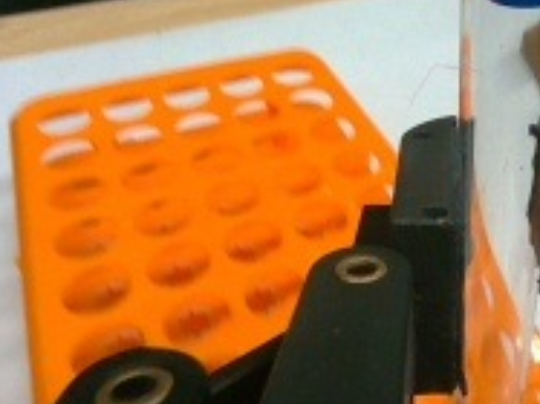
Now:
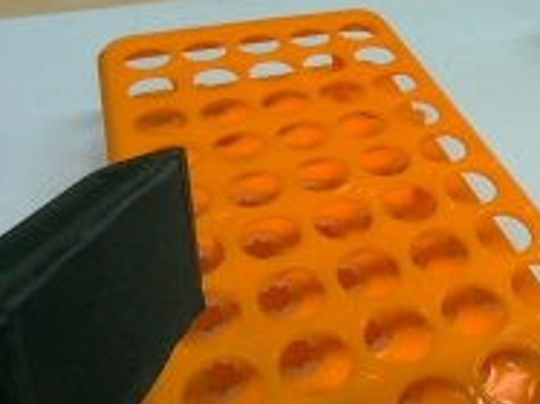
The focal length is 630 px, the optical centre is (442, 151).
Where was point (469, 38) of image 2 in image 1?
[415, 65]
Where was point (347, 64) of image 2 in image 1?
[282, 111]
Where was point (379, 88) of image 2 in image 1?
[316, 135]
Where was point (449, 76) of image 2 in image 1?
[395, 107]
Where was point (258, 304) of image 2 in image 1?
hidden
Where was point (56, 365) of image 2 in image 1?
on the gripper
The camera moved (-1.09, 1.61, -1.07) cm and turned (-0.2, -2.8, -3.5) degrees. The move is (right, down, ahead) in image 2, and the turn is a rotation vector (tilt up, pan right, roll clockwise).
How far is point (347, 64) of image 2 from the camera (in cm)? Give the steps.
Match in image 1: (282, 111)
Lens distortion: small
With the camera's turn undone = (282, 111) rotated by (0.2, 2.8, 3.5) degrees = (317, 101)
Parallax in y = 101 - 64 = 37 px
Pixels from centre = 101 - 151 = -50 px
Depth = (focal length × move down - pixels from centre × move ahead) / parallax = (630 × 1.61 - (-50) × (-1.07)) / 37 = (1014.3 - 53.5) / 37 = 960.8 / 37 = 26.0 cm
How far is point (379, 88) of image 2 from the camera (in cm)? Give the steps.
Match in image 1: (316, 135)
Lens distortion: small
With the camera's turn undone = (316, 135) rotated by (0.2, 2.8, 3.5) degrees = (349, 126)
Parallax in y = 126 - 88 = 38 px
Pixels from centre = 126 - 151 = -25 px
Depth = (focal length × move down - pixels from centre × move ahead) / parallax = (630 × 1.61 - (-25) × (-1.07)) / 38 = (1014.3 - 26.75) / 38 = 987.55 / 38 = 26.0 cm
